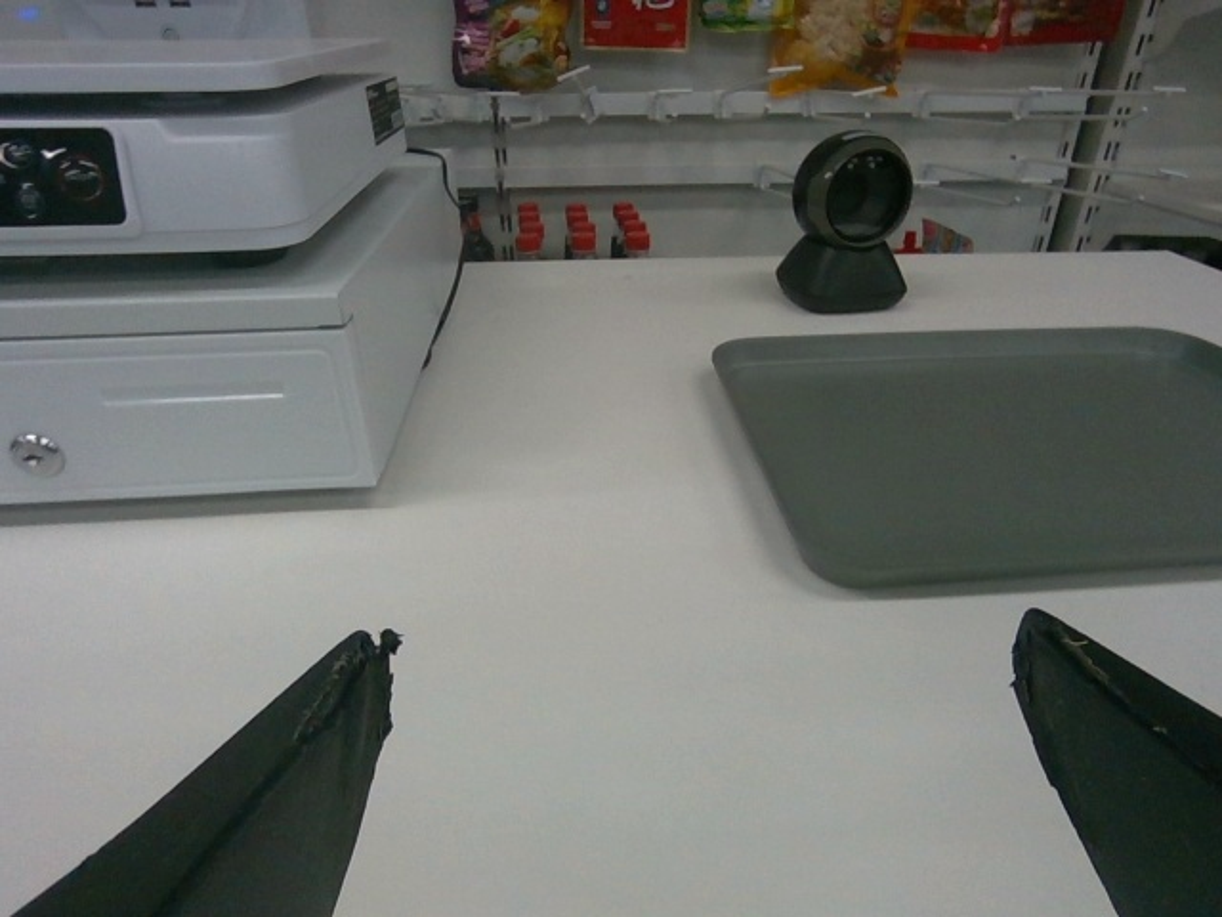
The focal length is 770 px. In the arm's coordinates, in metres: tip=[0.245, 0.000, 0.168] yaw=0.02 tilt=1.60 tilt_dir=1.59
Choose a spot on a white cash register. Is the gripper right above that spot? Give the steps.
White cash register: at (191, 289)
Going straight down, the gripper lands: below the picture
Error right in the picture ~ -0.193 m
Error up in the picture ~ 0.253 m
Picture right, in the arm's axes = (cos(yaw), sin(yaw)) = (cos(0.02), sin(0.02)) = (1.000, 0.020)
Picture up, in the arm's axes = (-sin(yaw), cos(yaw)) = (-0.020, 1.000)
Move = error right * picture right + error up * picture up = -0.193 * (1.000, 0.020) + 0.253 * (-0.020, 1.000) = (-0.198, 0.249) m
Target = tip + move = (0.245, 0.000) + (-0.198, 0.249) = (0.047, 0.249) m
Distance to move = sqrt((-0.198)**2 + 0.249**2) = 0.318 m
Lined up (within 0.02 m)? 0.318 >= 0.02, so no
